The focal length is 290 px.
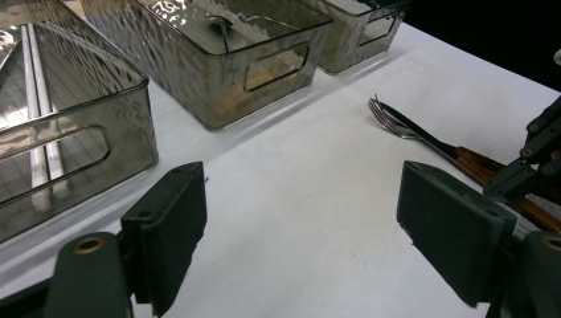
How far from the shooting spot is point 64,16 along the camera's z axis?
232 millimetres

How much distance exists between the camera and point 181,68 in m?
0.242

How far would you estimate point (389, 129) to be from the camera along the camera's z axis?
0.310m

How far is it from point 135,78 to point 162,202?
0.145 metres

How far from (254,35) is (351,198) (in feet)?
0.847

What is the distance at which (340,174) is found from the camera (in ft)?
0.841

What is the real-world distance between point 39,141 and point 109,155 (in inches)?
1.64

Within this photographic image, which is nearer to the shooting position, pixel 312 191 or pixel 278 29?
pixel 312 191

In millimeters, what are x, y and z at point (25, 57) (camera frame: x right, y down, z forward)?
(-249, -99, 278)

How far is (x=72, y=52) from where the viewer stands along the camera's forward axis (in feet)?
0.872

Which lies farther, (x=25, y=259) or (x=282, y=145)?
(x=282, y=145)

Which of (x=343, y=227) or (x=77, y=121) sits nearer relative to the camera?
(x=77, y=121)

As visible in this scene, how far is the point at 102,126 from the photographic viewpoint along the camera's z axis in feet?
0.549

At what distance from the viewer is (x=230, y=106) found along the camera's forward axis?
254 mm

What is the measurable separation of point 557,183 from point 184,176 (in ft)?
0.980

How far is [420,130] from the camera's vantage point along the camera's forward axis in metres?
0.307

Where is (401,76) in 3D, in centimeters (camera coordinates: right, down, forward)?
(16.8, -11.5, 39.6)

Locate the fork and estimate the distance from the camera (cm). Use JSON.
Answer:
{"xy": [398, 126], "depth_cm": 31.1}
